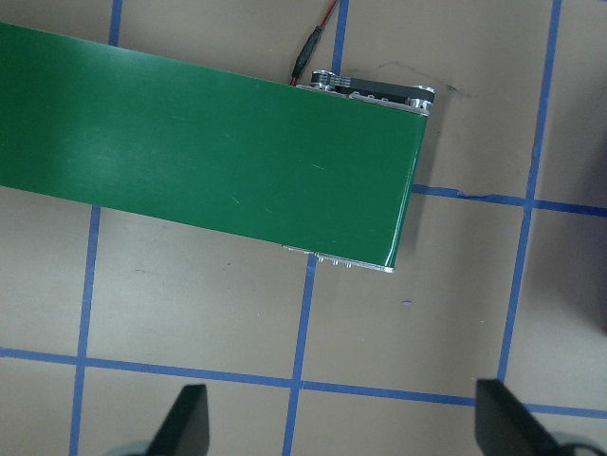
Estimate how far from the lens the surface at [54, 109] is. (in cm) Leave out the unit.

41

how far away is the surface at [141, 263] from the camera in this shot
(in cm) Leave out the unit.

49

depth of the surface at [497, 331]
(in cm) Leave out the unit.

51

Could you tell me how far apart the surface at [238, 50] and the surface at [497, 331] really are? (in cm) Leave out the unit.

44

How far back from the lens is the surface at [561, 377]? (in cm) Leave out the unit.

52

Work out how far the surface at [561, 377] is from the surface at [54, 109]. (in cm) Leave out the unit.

62

